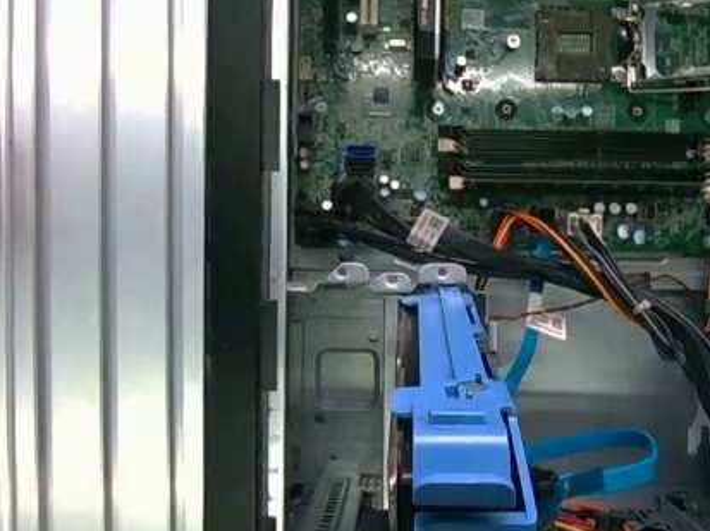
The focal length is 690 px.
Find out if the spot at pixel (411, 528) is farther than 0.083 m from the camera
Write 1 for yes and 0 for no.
1

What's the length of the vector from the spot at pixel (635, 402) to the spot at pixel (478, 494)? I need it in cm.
Around 32.5 cm

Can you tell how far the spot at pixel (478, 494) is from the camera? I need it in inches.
Around 4.2 in

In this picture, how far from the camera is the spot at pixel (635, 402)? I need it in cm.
Around 39.3 cm

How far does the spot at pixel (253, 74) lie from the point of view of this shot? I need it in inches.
Around 9.2 in

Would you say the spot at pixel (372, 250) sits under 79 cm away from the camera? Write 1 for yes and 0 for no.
1

